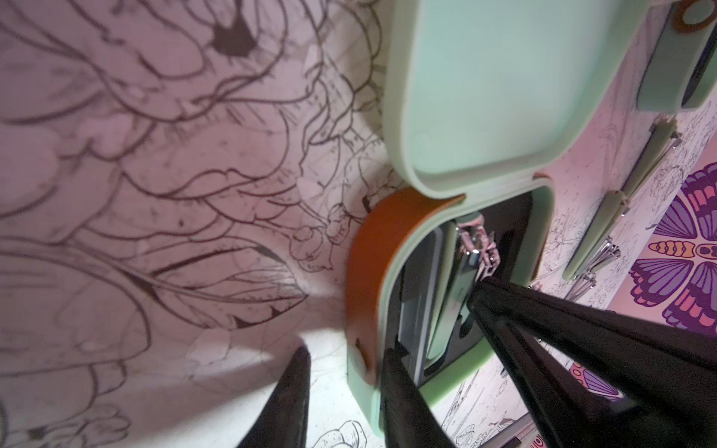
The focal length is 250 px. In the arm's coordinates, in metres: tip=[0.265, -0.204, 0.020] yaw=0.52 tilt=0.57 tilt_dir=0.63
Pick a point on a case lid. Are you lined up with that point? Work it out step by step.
Case lid: at (501, 70)
Where the gripper would land: (346, 361)
Error right in the image ≈ 0.041 m
Error up in the image ≈ 0.092 m
Image right, in the arm's axes = (cos(yaw), sin(yaw)) = (cos(0.52), sin(0.52)) = (0.868, 0.497)
Image up, in the arm's axes = (-sin(yaw), cos(yaw)) = (-0.497, 0.868)
Move = error right × image right + error up × image up = 0.041 × (0.868, 0.497) + 0.092 × (-0.497, 0.868) = (-0.010, 0.100) m
New position = tip + move = (0.265, -0.204) + (-0.010, 0.100) = (0.255, -0.104) m
Length of the move = √((-0.010)² + 0.100²) = 0.100 m
Lined up (within 0.02 m)? 0.100 ≥ 0.02, so no
